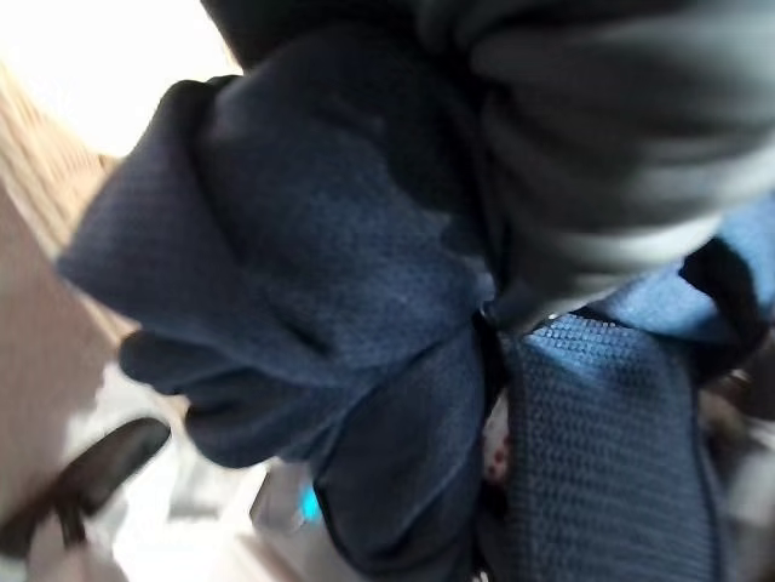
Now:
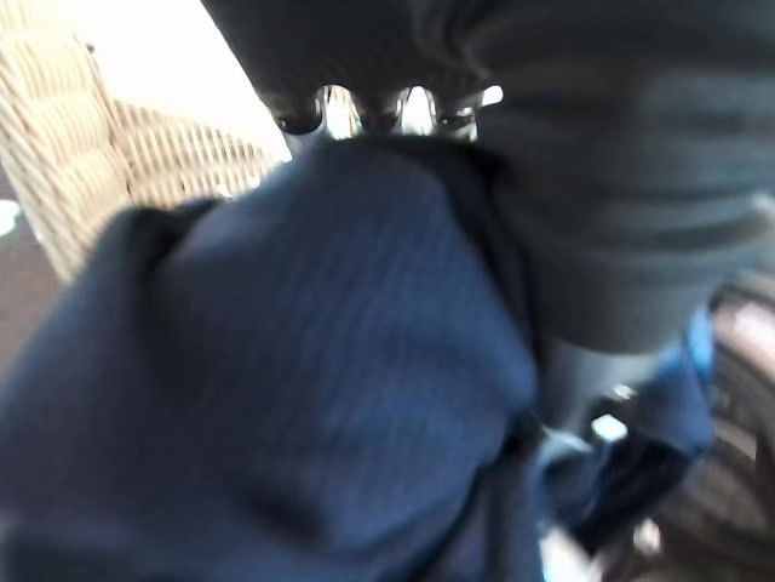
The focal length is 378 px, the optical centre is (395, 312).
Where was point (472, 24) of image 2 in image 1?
on the gripper
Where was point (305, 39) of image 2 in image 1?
out of view
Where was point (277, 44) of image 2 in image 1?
out of view
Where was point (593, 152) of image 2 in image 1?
on the gripper
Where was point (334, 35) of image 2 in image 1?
out of view
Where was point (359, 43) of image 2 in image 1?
out of view
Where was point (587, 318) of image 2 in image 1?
on the gripper
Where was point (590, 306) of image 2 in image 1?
on the gripper
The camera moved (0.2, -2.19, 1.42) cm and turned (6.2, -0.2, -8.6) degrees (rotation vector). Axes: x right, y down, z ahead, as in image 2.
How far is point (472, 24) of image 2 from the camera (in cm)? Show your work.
In image 1: it moves with the camera, so can't triangulate
Depth ≈ 5.2 cm
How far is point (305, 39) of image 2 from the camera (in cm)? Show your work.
In image 1: out of view, so can't triangulate
Depth ≈ 6.9 cm
